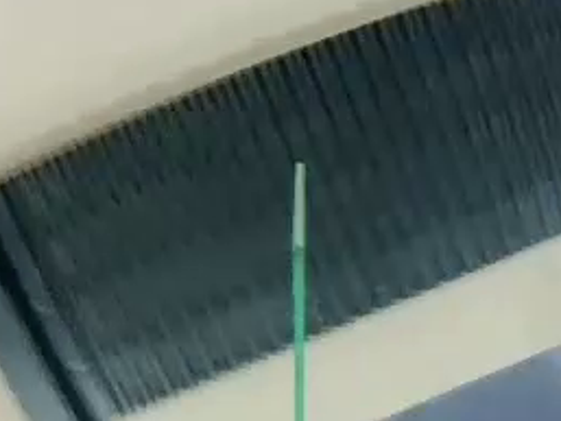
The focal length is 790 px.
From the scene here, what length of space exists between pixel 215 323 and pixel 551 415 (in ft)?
4.337

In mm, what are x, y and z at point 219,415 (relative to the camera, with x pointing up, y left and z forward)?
(-144, 43, 535)

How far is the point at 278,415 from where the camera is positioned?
540mm

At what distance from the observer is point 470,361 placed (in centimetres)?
55.0

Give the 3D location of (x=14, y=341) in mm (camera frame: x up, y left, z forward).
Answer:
(-80, 168, 466)

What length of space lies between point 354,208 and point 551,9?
188mm

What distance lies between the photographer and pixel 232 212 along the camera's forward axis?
0.492 meters

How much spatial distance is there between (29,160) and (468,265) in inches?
11.77

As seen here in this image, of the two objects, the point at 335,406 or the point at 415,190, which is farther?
the point at 335,406

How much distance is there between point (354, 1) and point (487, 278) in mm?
213

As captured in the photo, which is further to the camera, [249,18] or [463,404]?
[463,404]

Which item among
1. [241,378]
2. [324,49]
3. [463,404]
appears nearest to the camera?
[324,49]

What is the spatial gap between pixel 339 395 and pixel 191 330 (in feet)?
0.396

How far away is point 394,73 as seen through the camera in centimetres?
48.6

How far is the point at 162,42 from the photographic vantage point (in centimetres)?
48.8

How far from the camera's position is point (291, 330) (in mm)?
511

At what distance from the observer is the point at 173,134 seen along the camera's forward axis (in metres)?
0.478

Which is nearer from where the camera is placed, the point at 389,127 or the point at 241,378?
the point at 389,127

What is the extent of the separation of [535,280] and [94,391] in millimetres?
320

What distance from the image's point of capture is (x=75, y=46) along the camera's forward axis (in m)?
0.483

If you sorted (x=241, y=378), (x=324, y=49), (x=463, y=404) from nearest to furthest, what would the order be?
1. (x=324, y=49)
2. (x=241, y=378)
3. (x=463, y=404)

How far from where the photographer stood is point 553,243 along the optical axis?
0.539m

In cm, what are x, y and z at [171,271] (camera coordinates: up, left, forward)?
(-3.8, 7.0, 49.4)
